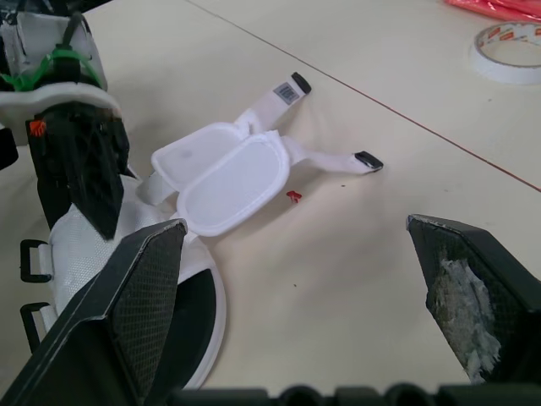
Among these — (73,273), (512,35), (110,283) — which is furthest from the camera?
(512,35)

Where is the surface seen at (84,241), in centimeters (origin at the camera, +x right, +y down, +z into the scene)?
(-11.2, 2.2, 19.9)

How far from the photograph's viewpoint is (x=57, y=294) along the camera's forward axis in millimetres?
194

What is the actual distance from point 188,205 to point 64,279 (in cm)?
8.3

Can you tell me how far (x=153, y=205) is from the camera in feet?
0.724

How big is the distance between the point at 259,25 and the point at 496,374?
459 mm

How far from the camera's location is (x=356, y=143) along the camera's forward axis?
0.928 ft

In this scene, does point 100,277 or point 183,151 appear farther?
point 183,151

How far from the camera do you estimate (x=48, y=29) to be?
22.3cm

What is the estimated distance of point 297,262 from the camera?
22.8 centimetres

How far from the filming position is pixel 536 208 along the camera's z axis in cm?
21.9

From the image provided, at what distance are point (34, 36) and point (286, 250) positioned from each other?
0.223 metres

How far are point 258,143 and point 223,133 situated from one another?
0.054 metres

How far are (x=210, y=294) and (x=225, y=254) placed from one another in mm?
38

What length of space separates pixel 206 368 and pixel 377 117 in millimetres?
243

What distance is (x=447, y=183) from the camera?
9.62 inches

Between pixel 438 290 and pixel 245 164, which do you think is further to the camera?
pixel 245 164

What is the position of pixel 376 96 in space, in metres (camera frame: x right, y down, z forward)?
(0.101, -0.102, 0.314)

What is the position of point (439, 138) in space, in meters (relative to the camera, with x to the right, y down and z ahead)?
(0.140, -0.055, 0.272)

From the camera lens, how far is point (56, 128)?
0.194 meters

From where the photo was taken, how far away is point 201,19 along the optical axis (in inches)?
18.84

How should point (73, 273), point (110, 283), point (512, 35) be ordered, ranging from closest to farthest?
point (110, 283), point (73, 273), point (512, 35)

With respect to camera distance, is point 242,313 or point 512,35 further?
point 512,35
